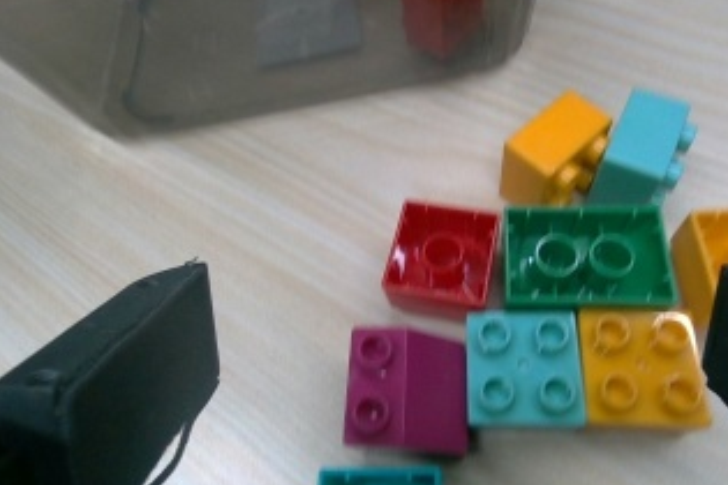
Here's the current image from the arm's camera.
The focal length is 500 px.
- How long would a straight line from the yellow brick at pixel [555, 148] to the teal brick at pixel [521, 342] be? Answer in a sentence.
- The estimated distance from the teal brick at pixel [521, 342] to the yellow brick at pixel [555, 148] is 62 millimetres.
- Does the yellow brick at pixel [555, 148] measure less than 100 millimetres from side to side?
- yes
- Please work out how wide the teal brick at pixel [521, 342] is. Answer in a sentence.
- Side to side, the width of the teal brick at pixel [521, 342] is about 31 millimetres.
